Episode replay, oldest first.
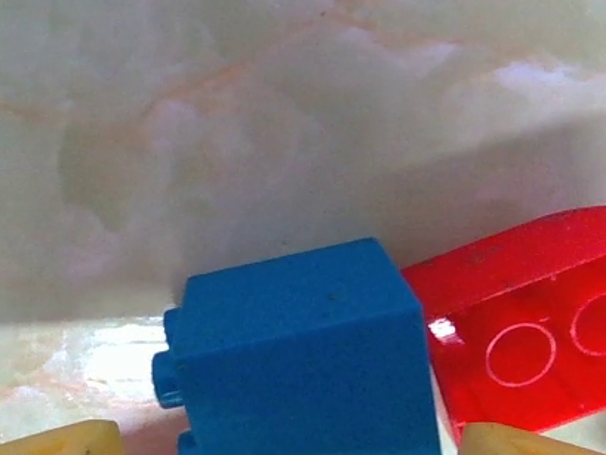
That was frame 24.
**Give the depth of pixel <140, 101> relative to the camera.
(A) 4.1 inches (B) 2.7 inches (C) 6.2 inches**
(A) 4.1 inches

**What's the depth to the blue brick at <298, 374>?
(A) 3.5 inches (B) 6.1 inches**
(A) 3.5 inches

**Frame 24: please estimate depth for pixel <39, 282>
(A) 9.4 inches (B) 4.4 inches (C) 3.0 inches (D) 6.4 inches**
(B) 4.4 inches

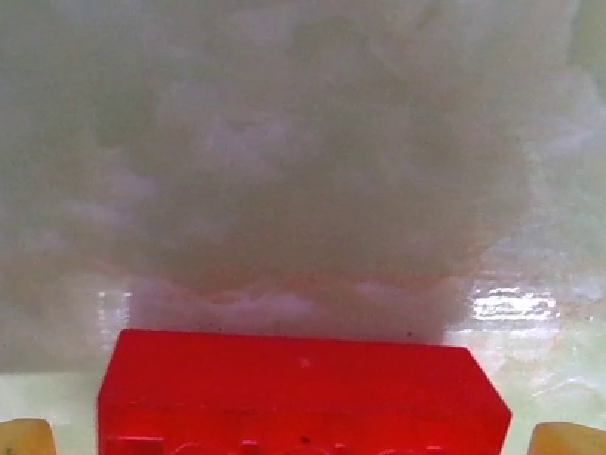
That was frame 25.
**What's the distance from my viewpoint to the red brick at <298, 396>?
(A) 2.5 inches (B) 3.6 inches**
(B) 3.6 inches

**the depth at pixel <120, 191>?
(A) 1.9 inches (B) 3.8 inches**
(B) 3.8 inches

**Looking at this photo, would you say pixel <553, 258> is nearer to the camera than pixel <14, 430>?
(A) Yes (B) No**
(B) No

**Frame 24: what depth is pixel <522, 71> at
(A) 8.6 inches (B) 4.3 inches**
(B) 4.3 inches

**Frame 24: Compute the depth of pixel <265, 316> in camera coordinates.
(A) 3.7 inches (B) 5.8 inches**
(A) 3.7 inches

